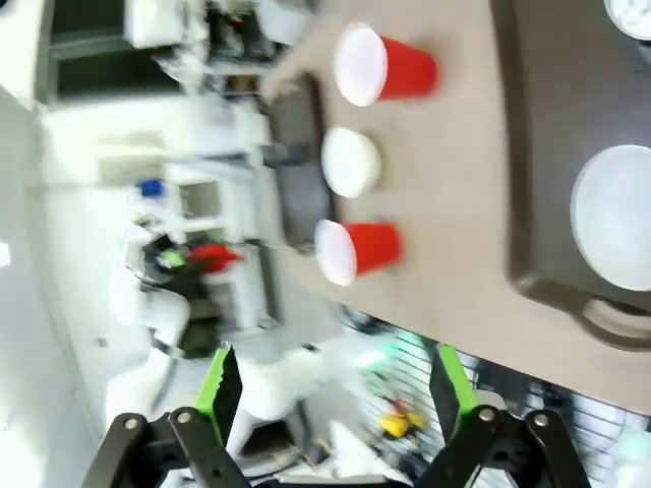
(1) What depth does the camera see point x=202, y=46 at? Answer in a sentence.
Solution: I'd say 2.3 m.
(2) Point x=202, y=208: how much farther than point x=476, y=149? Tell me briefly.
Solution: Just about 3.6 m.
(3) Which is farther out, point x=292, y=39 or point x=365, y=214? Answer in a sentence.
Solution: Point x=292, y=39, it's more distant.
(4) depth from camera for point x=359, y=220
Answer in a sentence.
Solution: It's about 0.7 m away.
(5) Work out how far point x=111, y=243 is from the camera's viewpoint. Tell me briefly.
Solution: Roughly 3.6 m from the viewpoint.
(6) Please estimate how far point x=202, y=208 lies from point x=365, y=214. Tell me briefly.
Solution: Somewhere around 3.7 m.
